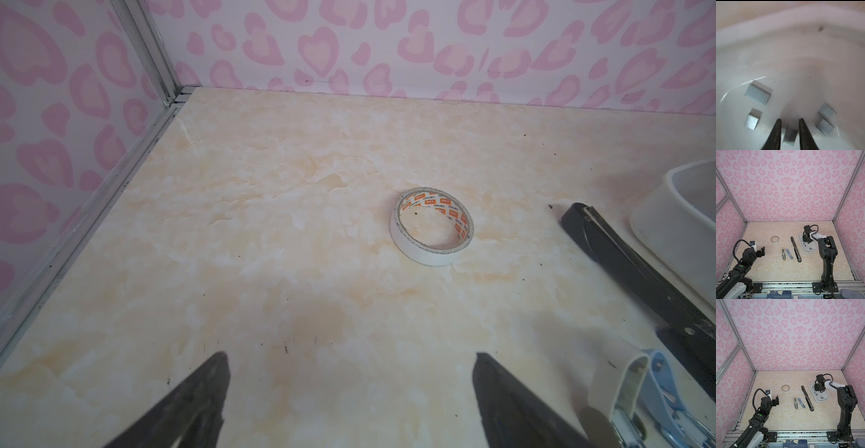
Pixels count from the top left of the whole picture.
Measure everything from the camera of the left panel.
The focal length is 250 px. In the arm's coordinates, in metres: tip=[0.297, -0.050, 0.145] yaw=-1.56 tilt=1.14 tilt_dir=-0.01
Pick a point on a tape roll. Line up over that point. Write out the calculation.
Tape roll: pixel (431, 227)
Going straight down, the gripper lands at: (336, 406)
Error right in the image ≈ 0.113 m
Error up in the image ≈ 0.170 m
Image right, in the arm's axes = (cos(yaw), sin(yaw)) = (cos(-1.56), sin(-1.56)) = (0.011, -1.000)
Image up, in the arm's axes = (-sin(yaw), cos(yaw)) = (1.000, 0.011)
Move = error right × image right + error up × image up = 0.113 × (0.011, -1.000) + 0.170 × (1.000, 0.011) = (0.171, -0.111) m
New position = tip + move = (0.297, -0.050) + (0.171, -0.111) = (0.468, -0.161) m
Distance to move = √(0.171² + (-0.111)²) = 0.204 m
Lined up before moving (within 0.02 m)? 0.204 ≥ 0.02, so no
